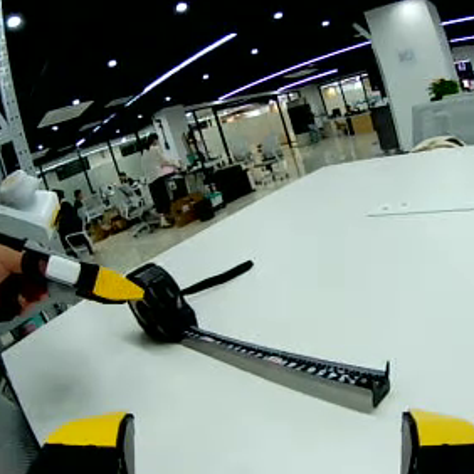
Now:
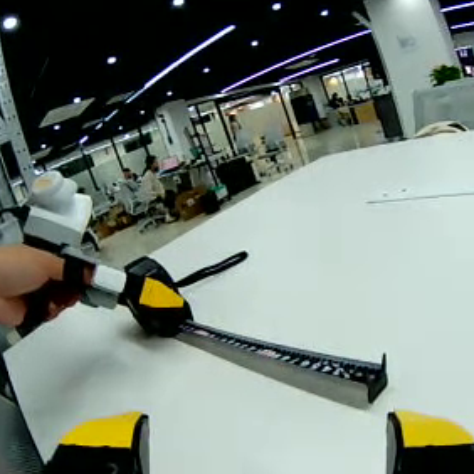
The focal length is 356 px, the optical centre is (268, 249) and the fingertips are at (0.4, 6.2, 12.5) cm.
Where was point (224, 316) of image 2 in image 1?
[229, 323]
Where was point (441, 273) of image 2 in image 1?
[440, 285]
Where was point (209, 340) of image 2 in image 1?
[214, 346]
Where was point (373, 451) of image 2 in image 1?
[378, 452]
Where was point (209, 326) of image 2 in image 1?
[214, 333]
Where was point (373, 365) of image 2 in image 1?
[377, 372]
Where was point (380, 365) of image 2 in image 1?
[384, 372]
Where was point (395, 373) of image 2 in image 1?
[397, 380]
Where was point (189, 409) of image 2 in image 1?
[195, 412]
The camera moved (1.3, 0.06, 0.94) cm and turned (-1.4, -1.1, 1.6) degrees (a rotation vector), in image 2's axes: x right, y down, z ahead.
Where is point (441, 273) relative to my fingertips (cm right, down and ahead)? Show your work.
Same point in image 1: (440, 285)
Lens distortion: too large to triangulate
Depth ≈ 31.2 cm
Right of the camera ≈ 16.5 cm
Down from the camera ≈ 2.2 cm
Offset = (right, down, depth) − fingertips = (16.5, 2.2, 31.2) − (0.4, 6.2, 12.5) = (16.1, -4.0, 18.7) cm
Between the fingers? no
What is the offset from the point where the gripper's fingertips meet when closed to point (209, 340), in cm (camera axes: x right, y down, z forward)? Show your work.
Same point in image 1: (214, 346)
Lens distortion: small
Without the rotation = (214, 346) rotated by (1.4, 1.1, -1.6) degrees = (224, 338)
Shift in x = 224 − 209 = 15 px
Pixels from centre = 224 − 268 = -44 px
Depth = (focal length × move right − pixels from centre × move ahead) / shift = (356 × 1.3 − (-44) × 0.94) / 15 = (462.8 − (-41.36)) / 15 = 504.16 / 15 = 33.6 cm
Right of the camera ≈ -5.8 cm
Down from the camera ≈ 8.8 cm
Offset = (right, down, depth) − fingertips = (-5.8, 8.8, 33.6) − (0.4, 6.2, 12.5) = (-6.2, 2.6, 21.1) cm
Between the fingers? no
